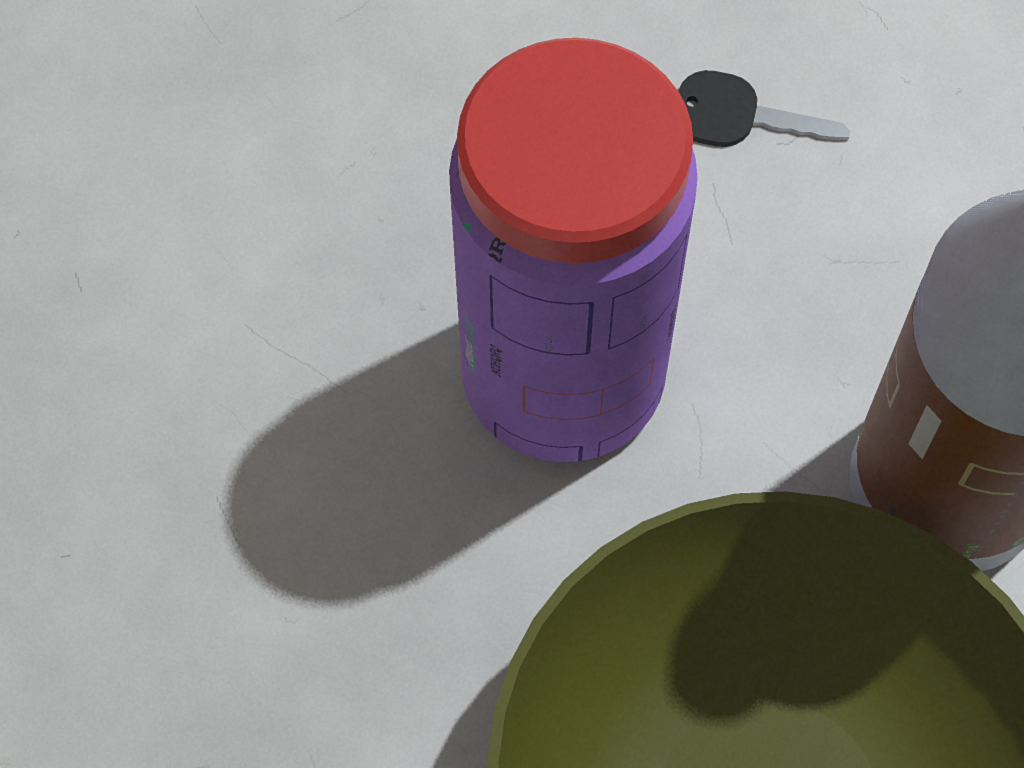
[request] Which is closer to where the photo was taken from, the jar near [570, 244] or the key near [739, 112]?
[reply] I'd say the jar.
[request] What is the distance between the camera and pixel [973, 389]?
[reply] 0.498 meters, roughly.
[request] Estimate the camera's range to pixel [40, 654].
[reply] Its depth is about 0.598 meters.
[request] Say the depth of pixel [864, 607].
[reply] The camera is 0.583 meters from pixel [864, 607].
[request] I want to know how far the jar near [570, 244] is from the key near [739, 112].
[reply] Somewhere around 0.196 meters.
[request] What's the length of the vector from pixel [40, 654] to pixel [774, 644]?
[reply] Looks like 0.215 meters.
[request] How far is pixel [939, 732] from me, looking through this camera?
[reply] The camera is 0.576 meters from pixel [939, 732].
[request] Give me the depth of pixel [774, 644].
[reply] The camera is 0.591 meters from pixel [774, 644].
